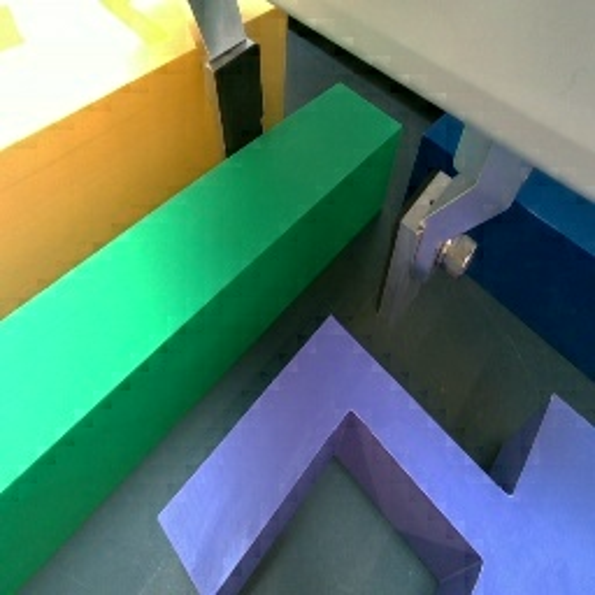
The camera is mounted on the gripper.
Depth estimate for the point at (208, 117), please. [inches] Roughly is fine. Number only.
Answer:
7
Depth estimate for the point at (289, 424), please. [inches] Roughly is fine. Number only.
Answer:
4
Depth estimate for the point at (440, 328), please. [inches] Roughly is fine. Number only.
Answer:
6
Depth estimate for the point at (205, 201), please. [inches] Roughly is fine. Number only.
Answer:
5
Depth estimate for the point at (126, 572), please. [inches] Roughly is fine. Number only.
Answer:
4
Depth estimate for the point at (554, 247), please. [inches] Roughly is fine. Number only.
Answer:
5
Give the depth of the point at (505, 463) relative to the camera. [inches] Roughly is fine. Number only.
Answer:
5
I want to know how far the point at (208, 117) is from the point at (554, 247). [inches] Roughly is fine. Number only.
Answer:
6
